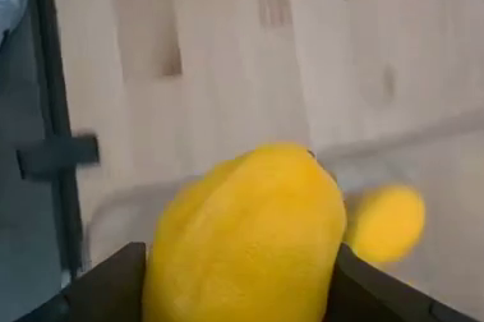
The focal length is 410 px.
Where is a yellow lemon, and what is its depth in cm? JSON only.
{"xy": [244, 268], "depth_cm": 8.7}
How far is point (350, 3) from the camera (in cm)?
33.9
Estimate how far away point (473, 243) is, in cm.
34.3
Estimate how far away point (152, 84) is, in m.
0.331
